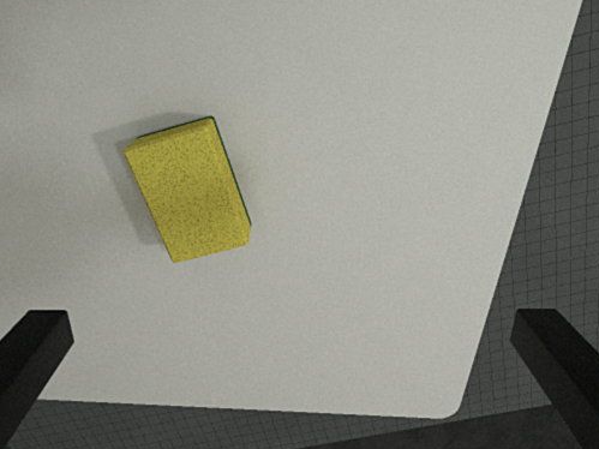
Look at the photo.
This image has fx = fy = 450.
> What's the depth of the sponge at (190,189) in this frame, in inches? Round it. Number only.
11
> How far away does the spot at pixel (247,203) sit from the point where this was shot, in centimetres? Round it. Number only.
32
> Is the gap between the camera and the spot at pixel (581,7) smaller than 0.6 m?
Yes.
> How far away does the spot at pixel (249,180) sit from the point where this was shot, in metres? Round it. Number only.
0.32
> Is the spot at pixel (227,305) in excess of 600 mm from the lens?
No.
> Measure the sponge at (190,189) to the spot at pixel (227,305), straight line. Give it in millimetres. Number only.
119
